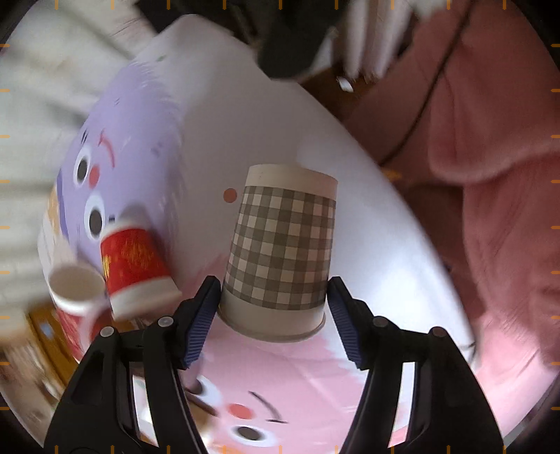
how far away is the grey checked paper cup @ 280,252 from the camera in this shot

9.2 cm.

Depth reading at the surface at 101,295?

21.7 cm.

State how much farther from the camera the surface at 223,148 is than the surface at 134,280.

3.5 cm.

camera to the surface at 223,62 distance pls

19.1 cm.

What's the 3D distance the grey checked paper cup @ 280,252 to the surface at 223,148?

13.7 cm.

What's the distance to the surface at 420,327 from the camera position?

15.2 cm.

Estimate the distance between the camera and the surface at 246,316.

9.2 cm.

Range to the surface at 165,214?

20.2 cm.

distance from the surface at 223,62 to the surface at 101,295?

34.2 cm.

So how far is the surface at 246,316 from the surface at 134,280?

12.6 cm.

